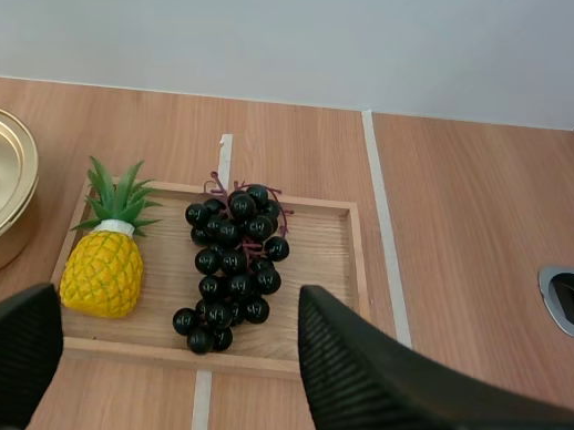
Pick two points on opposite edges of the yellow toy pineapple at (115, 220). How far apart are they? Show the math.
Actual size: about 12.8 cm
Opposite edges: (93, 315), (129, 167)
Size in pixels = sqrt((129 - 93)^2 + (315 - 167)^2) = 152 px
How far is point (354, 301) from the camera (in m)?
0.364
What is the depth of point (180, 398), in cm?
32.5
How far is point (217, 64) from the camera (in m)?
0.478
